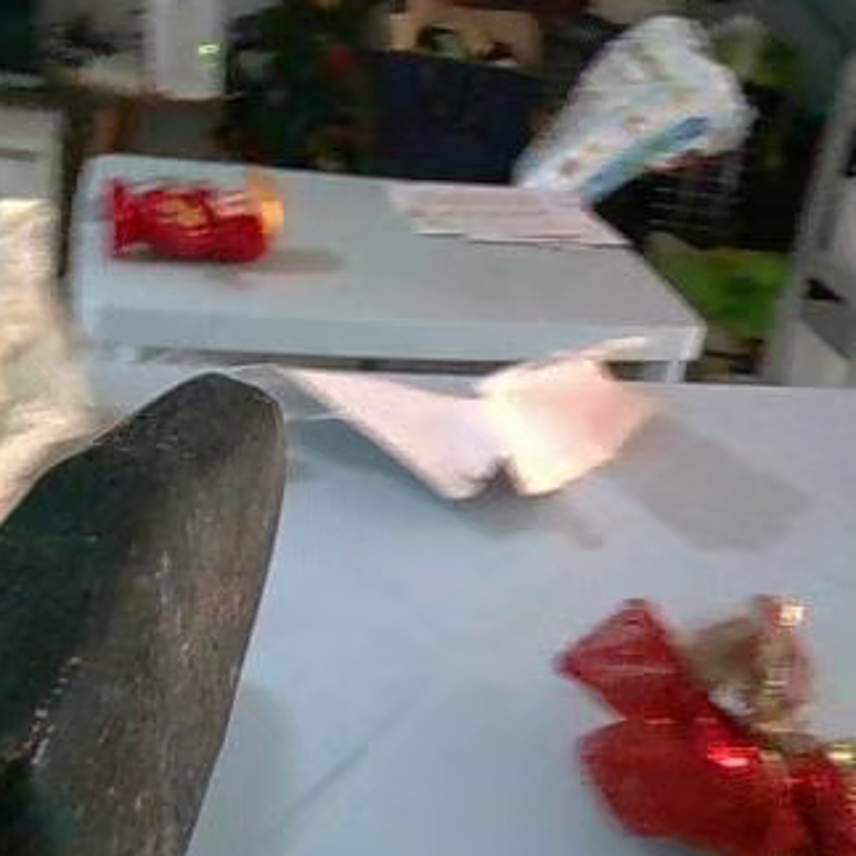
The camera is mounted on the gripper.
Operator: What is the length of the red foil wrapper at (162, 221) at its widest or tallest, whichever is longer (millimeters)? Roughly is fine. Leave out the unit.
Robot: 174
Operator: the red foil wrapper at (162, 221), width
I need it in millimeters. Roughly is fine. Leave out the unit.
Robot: 84
